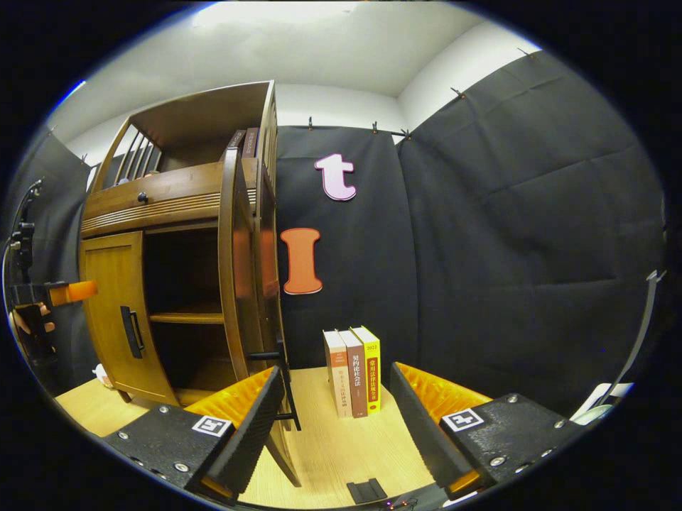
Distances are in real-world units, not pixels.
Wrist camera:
The distance separating the spot at pixel (172,321) and the spot at pixel (398,133) is roughly 53.1 in.
The spot at pixel (479,138) and the spot at pixel (365,128) sit about 24.2 in from each other.
The depth of the spot at pixel (172,321) is 12.9 in.
Of the spot at pixel (479,138) and the spot at pixel (362,184), the one in front from the camera's view is the spot at pixel (479,138).
The distance between the lens and the spot at pixel (151,211) is 12.9 in.
